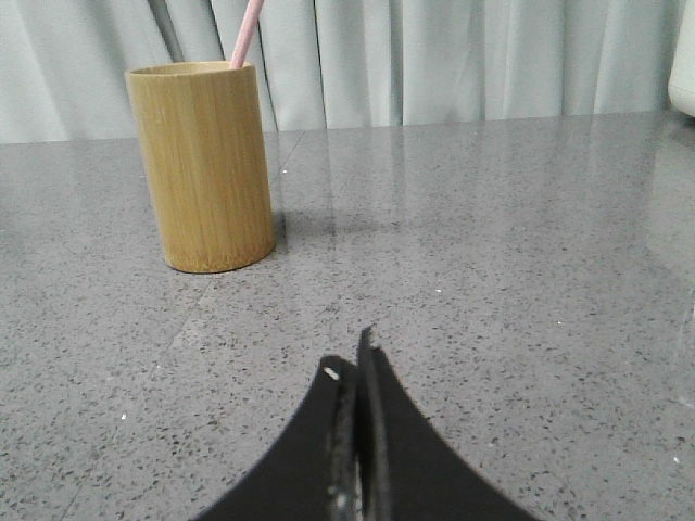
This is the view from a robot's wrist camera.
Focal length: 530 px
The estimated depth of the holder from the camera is 33.4 centimeters.
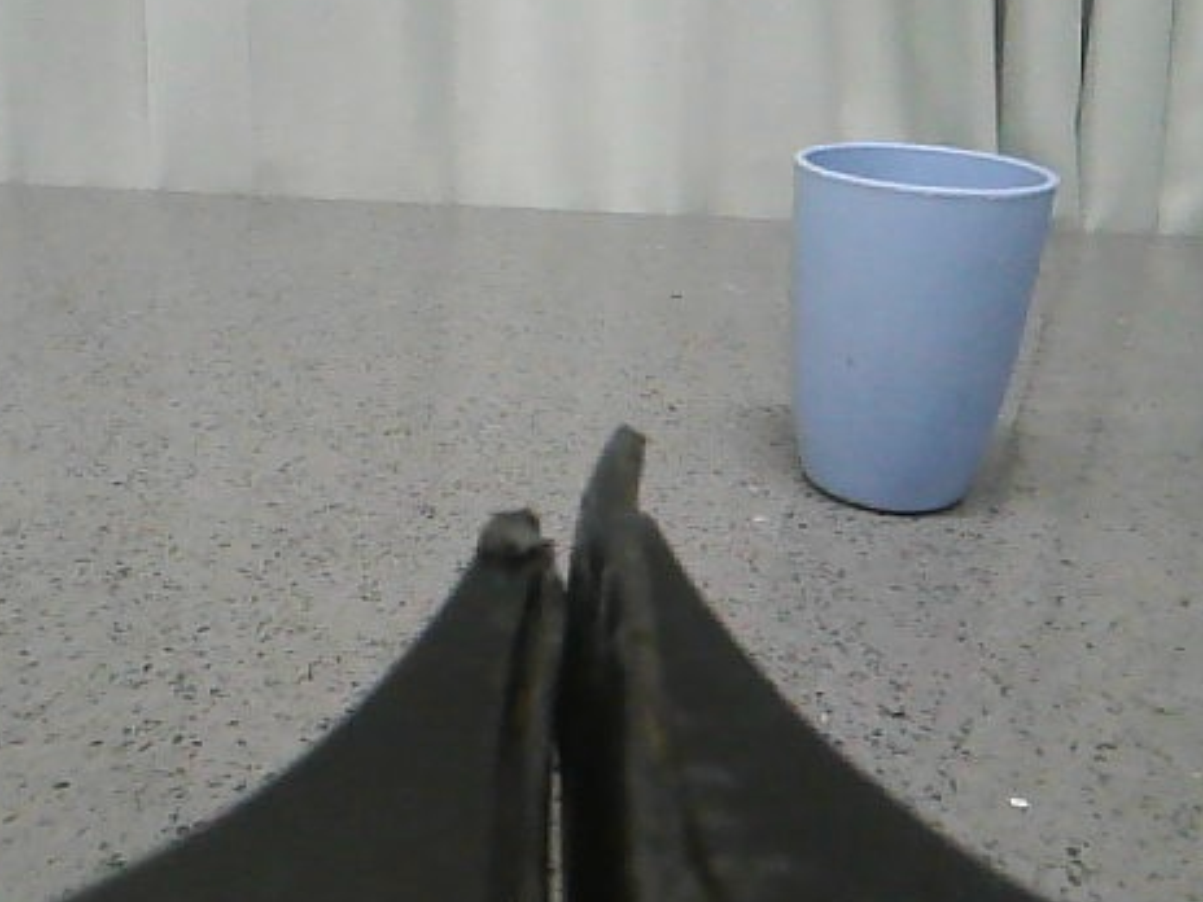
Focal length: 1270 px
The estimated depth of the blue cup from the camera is 37.1 centimeters.
